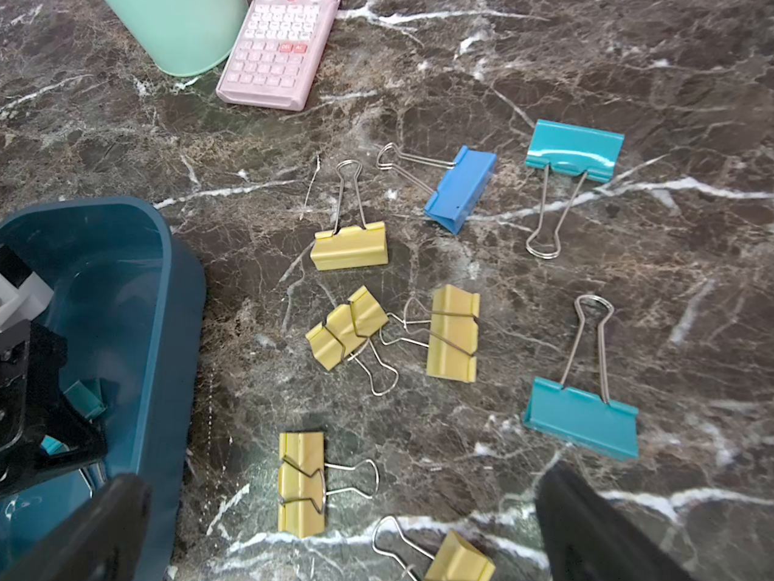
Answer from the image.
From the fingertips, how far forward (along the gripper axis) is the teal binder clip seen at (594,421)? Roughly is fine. Close to 96 mm.
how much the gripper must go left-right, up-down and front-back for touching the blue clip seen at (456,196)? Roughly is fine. Looks like 76 mm to the right, 6 mm up and 196 mm forward.
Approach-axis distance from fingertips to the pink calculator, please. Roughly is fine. The pink calculator: 320 mm.
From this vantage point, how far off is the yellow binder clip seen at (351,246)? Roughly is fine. The yellow binder clip seen at (351,246) sits about 274 mm away.
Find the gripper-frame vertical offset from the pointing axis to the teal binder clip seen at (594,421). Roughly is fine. In the gripper's own frame, the vertical correction needed to align with the teal binder clip seen at (594,421) is 76 mm down.
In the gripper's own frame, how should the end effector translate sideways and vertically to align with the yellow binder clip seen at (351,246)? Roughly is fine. The sideways and vertical offset from the gripper's axis to the yellow binder clip seen at (351,246) is 8 mm to the right and 24 mm down.
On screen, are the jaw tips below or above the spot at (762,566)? The jaw tips appear above the spot at (762,566) in the shot.
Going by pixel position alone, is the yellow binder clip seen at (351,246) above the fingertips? Yes.
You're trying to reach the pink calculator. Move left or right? The pink calculator? left.
